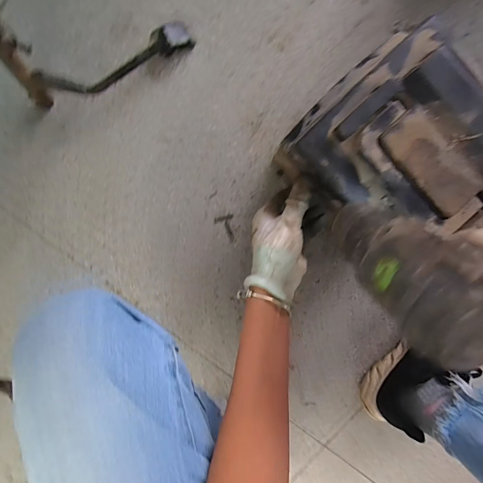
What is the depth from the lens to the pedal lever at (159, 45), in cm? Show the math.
Edge pixels: (47, 88), (191, 35)
True span parallel to the image plane: about 19.6 cm
Apparent span = sqrt((191 - 47)^2 + (88 - 35)^2) = 153 px
Focal length: about 330 px
Depth = focal length * true span / apparent span = 330 * 19.6 / 153 = 42.3 cm
